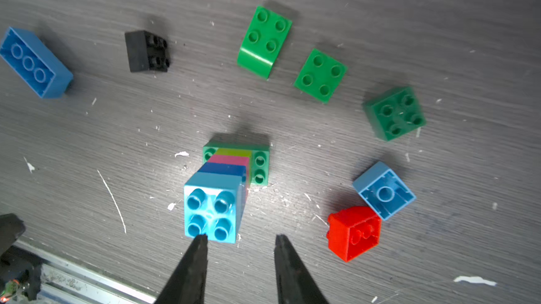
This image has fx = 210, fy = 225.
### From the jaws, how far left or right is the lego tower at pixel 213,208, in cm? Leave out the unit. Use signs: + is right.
-2

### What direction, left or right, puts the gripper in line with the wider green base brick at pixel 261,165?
right

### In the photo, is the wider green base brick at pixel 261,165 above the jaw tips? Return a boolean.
True

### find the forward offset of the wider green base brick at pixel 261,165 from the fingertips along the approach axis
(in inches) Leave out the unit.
4

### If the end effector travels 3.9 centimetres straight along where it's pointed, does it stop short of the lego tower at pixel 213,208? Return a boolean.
False

